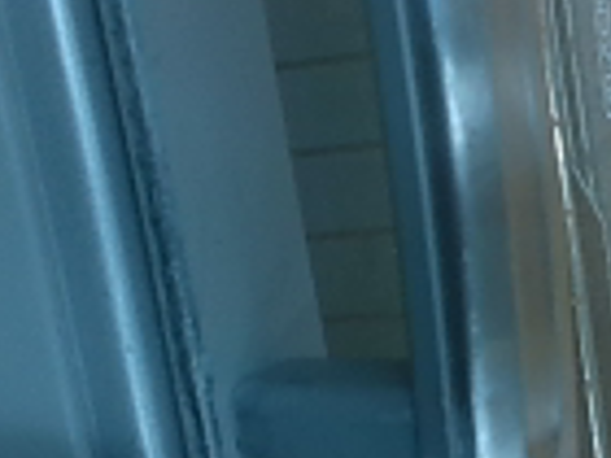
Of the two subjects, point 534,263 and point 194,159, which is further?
point 194,159

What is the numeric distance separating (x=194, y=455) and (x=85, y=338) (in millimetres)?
21

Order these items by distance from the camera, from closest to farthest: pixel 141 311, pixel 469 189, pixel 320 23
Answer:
pixel 469 189, pixel 141 311, pixel 320 23

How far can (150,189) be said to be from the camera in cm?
17.6

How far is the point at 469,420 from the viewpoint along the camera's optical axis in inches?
5.78

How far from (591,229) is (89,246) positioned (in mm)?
146

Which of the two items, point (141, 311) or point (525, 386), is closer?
point (525, 386)

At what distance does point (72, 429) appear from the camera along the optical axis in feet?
0.590

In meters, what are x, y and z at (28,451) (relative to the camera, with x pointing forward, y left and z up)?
(0.183, 0.036, -0.030)

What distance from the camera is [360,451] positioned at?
0.540ft

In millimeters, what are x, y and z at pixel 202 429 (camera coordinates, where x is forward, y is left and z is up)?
(179, 13, -27)

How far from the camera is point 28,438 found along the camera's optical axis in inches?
7.18

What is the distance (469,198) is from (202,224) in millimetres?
48

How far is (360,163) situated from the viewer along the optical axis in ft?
0.933

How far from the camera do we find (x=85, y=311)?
0.177 meters

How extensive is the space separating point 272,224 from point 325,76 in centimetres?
10.2

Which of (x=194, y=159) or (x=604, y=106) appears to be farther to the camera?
(x=604, y=106)

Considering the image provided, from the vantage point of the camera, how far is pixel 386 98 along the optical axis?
145 mm

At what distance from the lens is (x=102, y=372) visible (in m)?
0.178

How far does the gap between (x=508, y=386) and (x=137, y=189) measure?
57mm

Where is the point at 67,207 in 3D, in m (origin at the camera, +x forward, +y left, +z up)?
(0.176, 0.030, 0.003)

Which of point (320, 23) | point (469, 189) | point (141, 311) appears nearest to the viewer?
point (469, 189)
